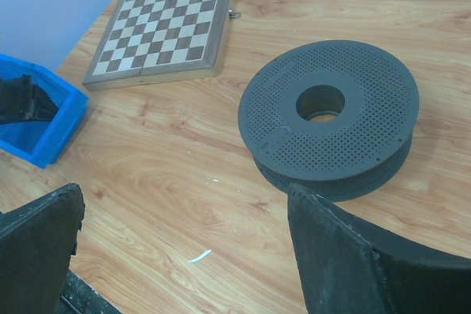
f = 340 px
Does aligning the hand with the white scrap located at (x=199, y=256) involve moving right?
Yes
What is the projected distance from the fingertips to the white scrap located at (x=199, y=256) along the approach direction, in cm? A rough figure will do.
Approximately 9 centimetres
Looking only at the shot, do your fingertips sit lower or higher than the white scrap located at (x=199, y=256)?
Higher
